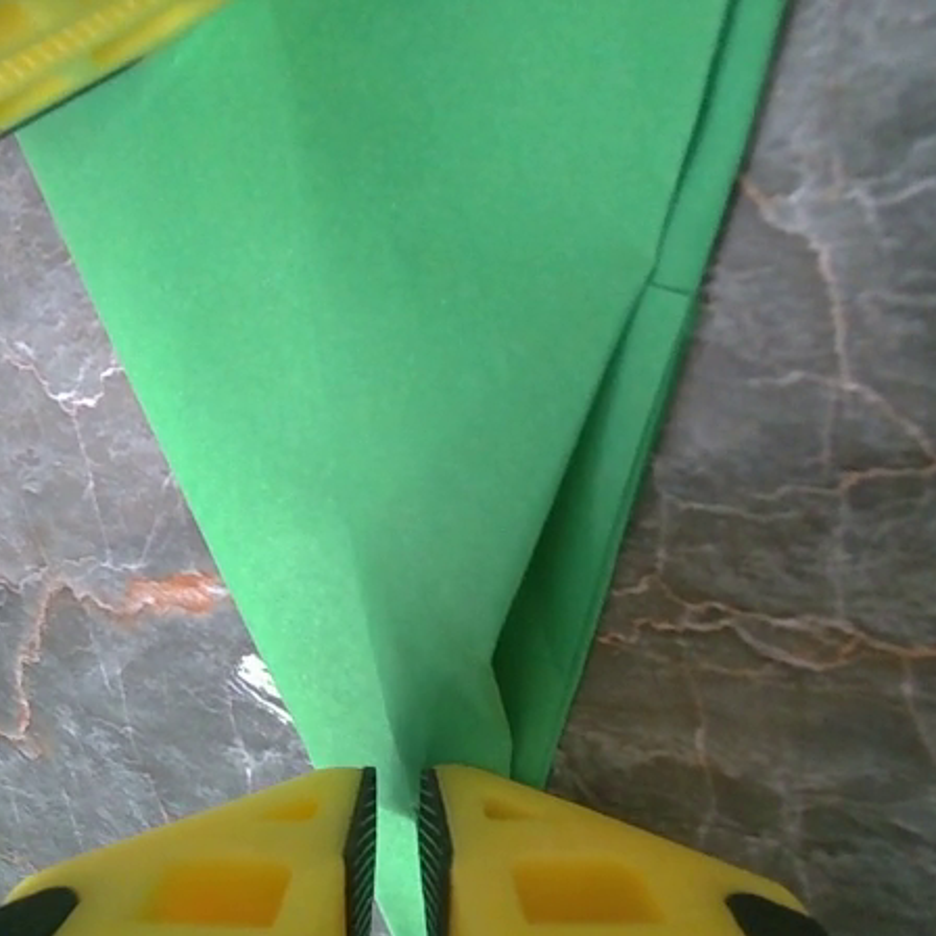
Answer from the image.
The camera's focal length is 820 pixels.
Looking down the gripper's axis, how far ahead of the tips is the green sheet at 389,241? about 0.8 centimetres
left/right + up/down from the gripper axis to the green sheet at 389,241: left 0.1 centimetres, up 6.1 centimetres
